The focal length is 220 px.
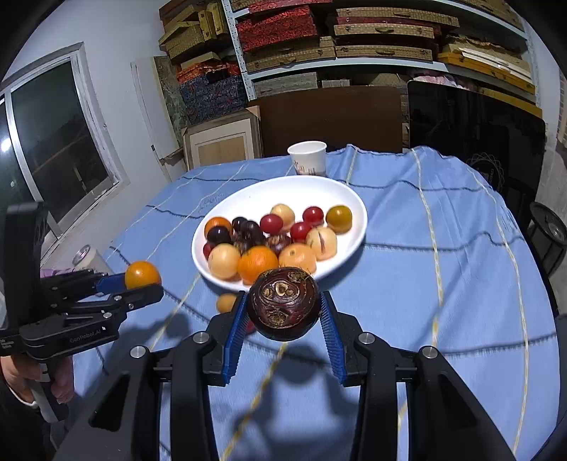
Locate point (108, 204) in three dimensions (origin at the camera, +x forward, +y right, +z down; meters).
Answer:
(1.022, -1.103, -0.231)

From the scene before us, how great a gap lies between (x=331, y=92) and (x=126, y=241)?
1154 mm

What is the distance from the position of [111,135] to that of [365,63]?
5.006 feet

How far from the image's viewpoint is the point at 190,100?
1.283 m

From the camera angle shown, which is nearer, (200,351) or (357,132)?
(200,351)

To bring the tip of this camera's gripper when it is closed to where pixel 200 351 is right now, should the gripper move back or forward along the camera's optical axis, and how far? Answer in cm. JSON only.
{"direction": "back", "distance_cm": 6.0}

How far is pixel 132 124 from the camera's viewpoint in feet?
3.323

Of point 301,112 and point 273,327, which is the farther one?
point 301,112

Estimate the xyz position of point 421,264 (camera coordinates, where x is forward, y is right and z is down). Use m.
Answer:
(0.234, 0.170, 0.028)

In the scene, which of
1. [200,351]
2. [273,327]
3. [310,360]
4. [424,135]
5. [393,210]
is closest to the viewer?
[200,351]

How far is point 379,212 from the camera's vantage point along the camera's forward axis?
1.039ft

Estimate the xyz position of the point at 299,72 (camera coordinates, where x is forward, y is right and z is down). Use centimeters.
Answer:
(97.2, 8.2, -97.2)

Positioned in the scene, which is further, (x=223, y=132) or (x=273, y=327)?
(x=223, y=132)

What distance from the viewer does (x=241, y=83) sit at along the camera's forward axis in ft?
3.671

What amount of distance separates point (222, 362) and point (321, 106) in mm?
1258

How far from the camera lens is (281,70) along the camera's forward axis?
37.57 inches

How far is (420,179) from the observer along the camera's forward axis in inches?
14.15

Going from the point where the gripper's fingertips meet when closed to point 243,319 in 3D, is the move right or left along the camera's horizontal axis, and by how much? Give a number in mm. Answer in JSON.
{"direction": "left", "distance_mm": 22}

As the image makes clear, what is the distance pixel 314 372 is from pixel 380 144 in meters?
1.194

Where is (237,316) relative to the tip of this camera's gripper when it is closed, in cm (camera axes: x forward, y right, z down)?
(-3.4, -2.3, -0.2)

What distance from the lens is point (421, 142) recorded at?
34.45 inches

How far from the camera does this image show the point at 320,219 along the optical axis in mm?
307

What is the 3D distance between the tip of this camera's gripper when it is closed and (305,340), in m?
0.098

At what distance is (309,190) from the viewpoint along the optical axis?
14.83 inches

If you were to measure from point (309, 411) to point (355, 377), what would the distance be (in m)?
0.131

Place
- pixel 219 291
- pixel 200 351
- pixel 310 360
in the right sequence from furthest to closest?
pixel 219 291, pixel 310 360, pixel 200 351

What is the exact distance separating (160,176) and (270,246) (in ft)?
4.787
